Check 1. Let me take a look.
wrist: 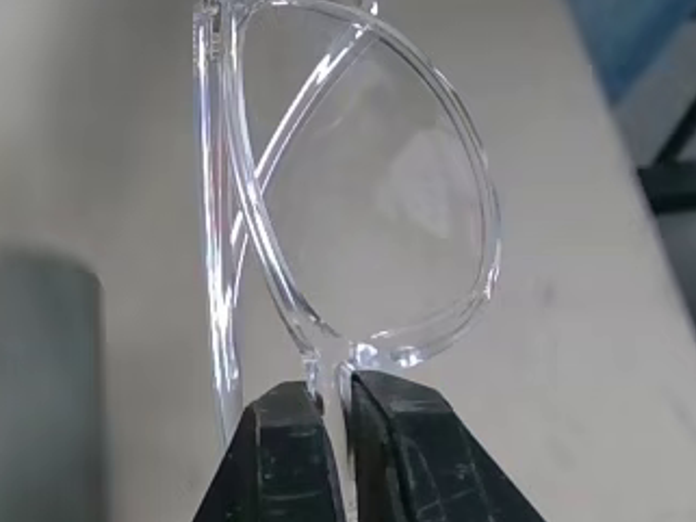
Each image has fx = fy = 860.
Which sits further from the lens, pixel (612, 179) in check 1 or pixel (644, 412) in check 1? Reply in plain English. Pixel (612, 179) in check 1 is more distant.
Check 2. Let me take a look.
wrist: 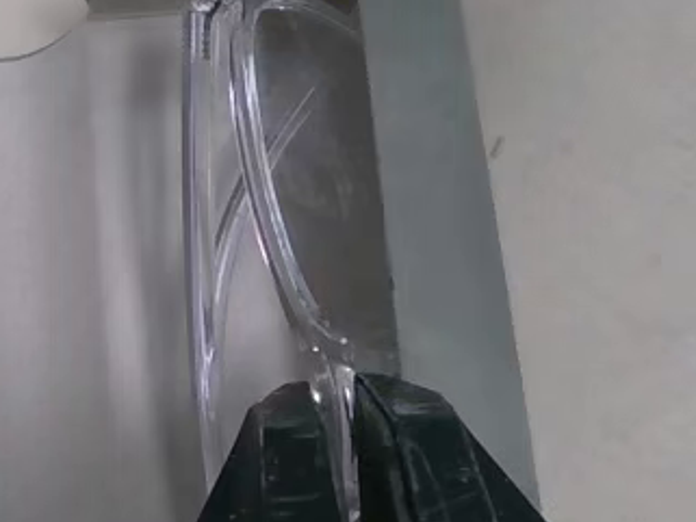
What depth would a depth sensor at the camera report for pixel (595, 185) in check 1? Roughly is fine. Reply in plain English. Roughly 205 mm from the viewpoint.
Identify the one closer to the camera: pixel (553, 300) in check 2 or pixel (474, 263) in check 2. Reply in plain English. Pixel (474, 263) in check 2 is closer.
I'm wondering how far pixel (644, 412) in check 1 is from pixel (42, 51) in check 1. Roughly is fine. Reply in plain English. Around 150 mm.
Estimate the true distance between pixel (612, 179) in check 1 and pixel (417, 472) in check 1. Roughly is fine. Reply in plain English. That's roughly 148 mm.
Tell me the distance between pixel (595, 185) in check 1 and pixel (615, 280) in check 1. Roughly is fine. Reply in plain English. roughly 25 mm
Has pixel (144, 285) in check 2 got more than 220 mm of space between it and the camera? no
